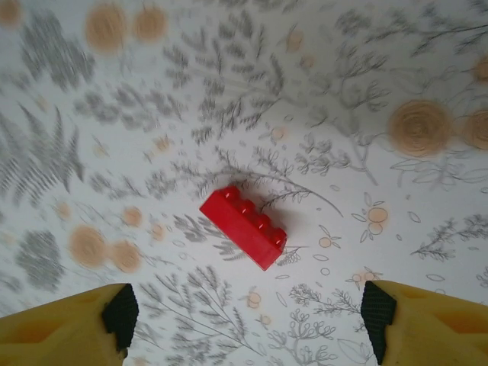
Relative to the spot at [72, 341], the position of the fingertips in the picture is higher.
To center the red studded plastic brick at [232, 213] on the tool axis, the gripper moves 0.010 m to the left and 0.035 m down.
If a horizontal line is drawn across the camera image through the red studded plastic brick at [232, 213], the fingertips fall below it.
